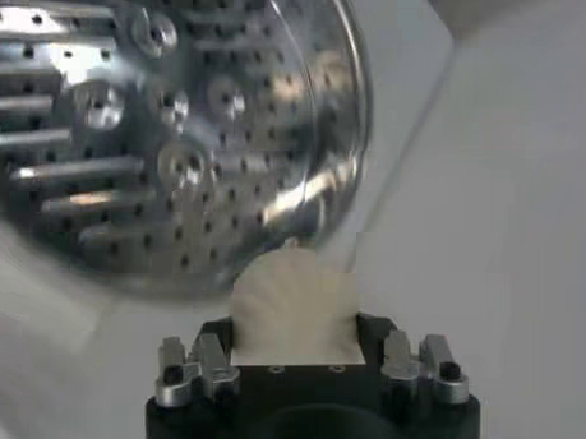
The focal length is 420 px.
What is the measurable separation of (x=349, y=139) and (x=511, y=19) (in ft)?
1.796

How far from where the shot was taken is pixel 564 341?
1.071 ft

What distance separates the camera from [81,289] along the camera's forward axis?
24.1cm

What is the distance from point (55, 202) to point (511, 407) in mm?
363

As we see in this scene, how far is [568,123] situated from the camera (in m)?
0.477

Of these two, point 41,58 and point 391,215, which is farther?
point 391,215

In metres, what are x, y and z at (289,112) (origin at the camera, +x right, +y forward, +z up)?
(-0.004, 0.383, 0.096)

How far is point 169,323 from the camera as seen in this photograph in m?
0.462

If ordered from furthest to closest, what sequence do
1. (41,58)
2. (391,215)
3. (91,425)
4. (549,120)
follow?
(391,215)
(549,120)
(91,425)
(41,58)

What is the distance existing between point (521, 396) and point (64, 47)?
418 millimetres

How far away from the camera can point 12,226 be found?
0.223 meters

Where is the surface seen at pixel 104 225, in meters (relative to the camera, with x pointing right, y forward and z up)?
(-0.136, 0.300, -0.004)

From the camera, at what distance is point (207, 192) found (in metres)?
0.344

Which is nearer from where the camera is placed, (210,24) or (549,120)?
(210,24)

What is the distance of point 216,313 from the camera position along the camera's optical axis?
0.493 meters

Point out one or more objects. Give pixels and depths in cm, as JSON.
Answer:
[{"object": "steamer tray", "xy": [128, 129], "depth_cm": 31.0}]

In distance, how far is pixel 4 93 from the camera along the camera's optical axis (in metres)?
0.266

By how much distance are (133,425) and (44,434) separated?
0.274 ft
